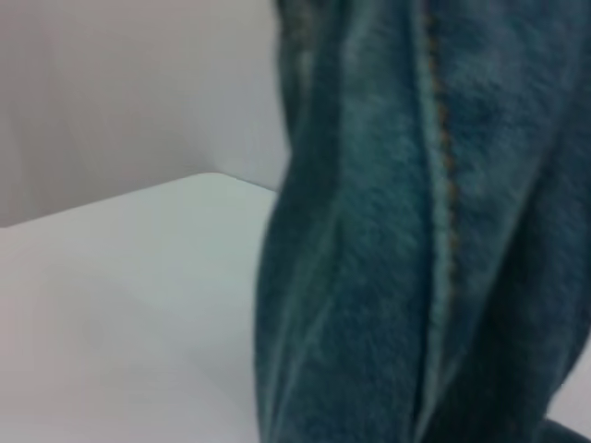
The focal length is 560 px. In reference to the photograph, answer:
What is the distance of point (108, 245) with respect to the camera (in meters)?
0.532

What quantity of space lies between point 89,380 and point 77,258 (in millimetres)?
190

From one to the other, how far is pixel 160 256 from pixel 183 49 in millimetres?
237

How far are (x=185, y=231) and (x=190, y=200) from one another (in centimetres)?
7.8

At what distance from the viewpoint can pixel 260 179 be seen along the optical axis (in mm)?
611

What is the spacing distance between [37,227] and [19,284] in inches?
4.96

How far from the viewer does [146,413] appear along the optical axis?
316 millimetres

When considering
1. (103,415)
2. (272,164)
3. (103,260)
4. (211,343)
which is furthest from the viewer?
(272,164)

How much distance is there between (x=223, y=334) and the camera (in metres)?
0.383

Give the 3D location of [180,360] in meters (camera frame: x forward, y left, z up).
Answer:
(0.361, 0.078, -0.088)

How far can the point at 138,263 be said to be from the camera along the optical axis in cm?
49.2

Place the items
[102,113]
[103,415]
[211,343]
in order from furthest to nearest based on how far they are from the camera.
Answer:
[102,113] > [211,343] > [103,415]

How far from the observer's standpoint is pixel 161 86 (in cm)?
64.7

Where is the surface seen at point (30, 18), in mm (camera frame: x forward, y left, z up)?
(728, 349, 263)

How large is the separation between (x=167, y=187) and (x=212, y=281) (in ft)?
0.812

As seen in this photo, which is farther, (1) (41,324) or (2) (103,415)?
(1) (41,324)

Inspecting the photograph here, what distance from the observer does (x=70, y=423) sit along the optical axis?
307mm

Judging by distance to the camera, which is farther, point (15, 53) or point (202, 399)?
point (15, 53)

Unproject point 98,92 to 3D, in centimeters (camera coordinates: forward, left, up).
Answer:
(71.8, 25.9, 16.6)

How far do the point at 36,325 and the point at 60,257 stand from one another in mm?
116

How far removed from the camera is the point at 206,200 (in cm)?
61.4

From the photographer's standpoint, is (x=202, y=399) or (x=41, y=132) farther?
(x=41, y=132)

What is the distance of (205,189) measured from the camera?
0.650 m
